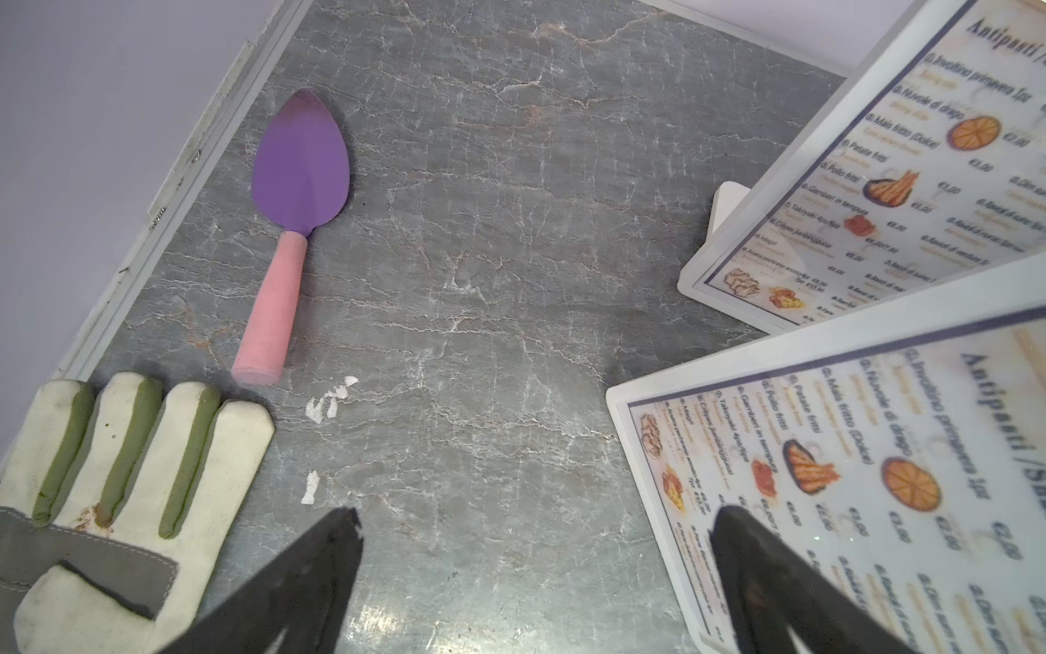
The 3D distance between the SPECIAL MENU sheet located at 880,450 and the purple trowel located at 299,180 comes to 37 cm.
Between the pink handle and the SPECIAL MENU sheet located at 880,450, the one that lies farther from the camera is the pink handle.
